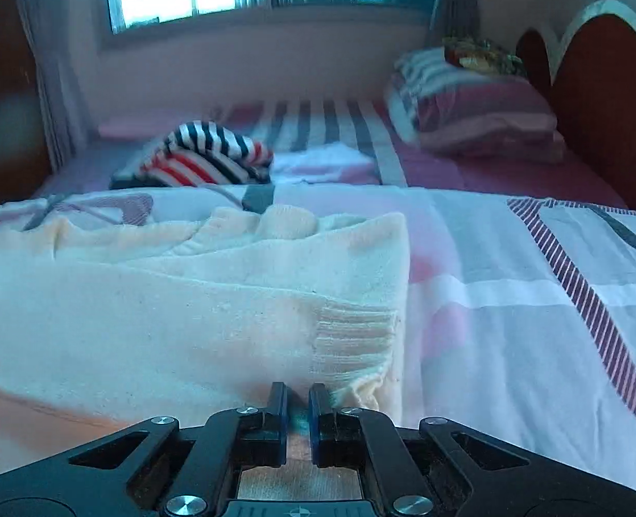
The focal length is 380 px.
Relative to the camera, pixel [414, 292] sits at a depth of 212 mm.
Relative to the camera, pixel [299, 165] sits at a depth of 936 mm.
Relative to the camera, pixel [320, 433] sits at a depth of 91 mm.
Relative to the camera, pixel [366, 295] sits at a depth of 201 mm.
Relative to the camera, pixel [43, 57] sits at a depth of 1294 mm.
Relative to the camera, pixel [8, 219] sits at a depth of 322 mm.
